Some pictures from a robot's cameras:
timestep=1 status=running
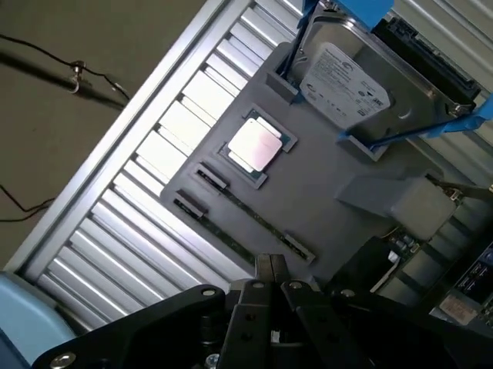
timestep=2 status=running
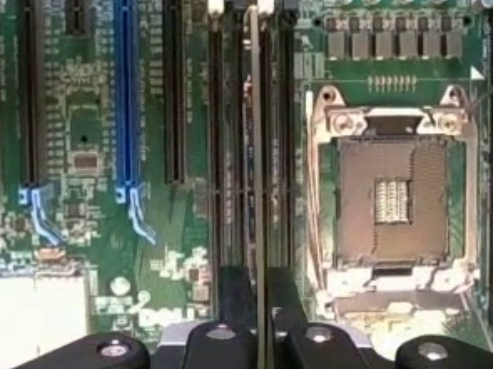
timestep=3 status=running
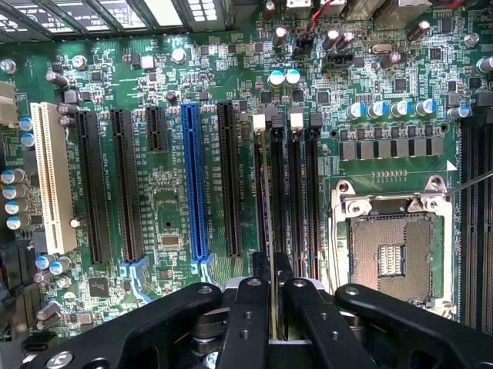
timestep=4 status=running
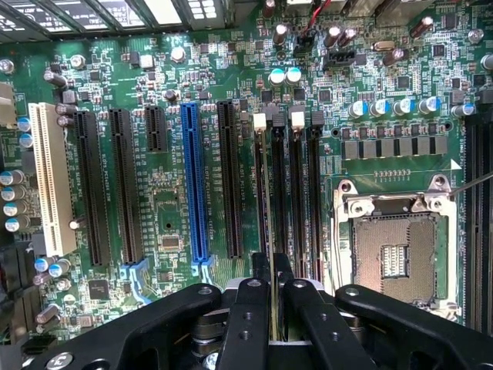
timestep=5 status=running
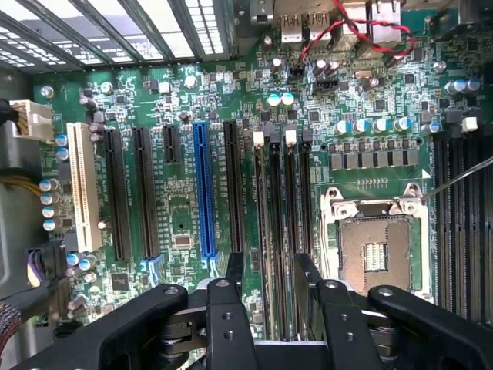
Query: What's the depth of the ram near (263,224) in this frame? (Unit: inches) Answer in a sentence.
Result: From the lens, the ram near (263,224) is about 8.3 inches away.
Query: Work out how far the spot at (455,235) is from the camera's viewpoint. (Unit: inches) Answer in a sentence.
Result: The spot at (455,235) lies at roughly 8.2 inches from the camera.
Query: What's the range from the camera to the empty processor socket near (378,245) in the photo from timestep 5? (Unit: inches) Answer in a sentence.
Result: Seen from the camera, the empty processor socket near (378,245) in the photo from timestep 5 lies at a depth of 8.4 inches.
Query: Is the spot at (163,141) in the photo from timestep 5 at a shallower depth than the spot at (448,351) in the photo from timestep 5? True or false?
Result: false
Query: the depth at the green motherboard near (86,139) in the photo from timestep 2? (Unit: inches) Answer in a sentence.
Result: The range from the camera to the green motherboard near (86,139) in the photo from timestep 2 is 11.1 inches.
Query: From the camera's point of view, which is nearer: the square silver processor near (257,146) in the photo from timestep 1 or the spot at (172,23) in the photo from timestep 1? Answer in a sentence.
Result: Weighing the square silver processor near (257,146) in the photo from timestep 1 against the spot at (172,23) in the photo from timestep 1 for camera distance, the nearer is the square silver processor near (257,146) in the photo from timestep 1.
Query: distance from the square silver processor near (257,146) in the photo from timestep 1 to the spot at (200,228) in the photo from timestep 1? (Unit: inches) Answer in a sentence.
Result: In the real scene, the square silver processor near (257,146) in the photo from timestep 1 and the spot at (200,228) in the photo from timestep 1 are separated by 4.2 inches, point to point.
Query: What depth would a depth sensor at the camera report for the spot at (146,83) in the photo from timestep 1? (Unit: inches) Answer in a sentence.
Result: From the look of it, the spot at (146,83) in the photo from timestep 1 is 12.3 inches from the camera.
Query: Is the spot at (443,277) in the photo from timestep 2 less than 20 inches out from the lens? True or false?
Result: true
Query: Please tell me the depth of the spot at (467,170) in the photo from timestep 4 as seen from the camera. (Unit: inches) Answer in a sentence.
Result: The spot at (467,170) in the photo from timestep 4 appears at a camera distance of 7.0 inches.
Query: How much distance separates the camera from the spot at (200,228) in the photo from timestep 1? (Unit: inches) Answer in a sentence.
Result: The depth of the spot at (200,228) in the photo from timestep 1 is 12.6 inches.
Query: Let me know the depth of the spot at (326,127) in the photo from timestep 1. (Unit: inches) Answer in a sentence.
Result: The spot at (326,127) in the photo from timestep 1 has a depth from the camera of 12.0 inches.
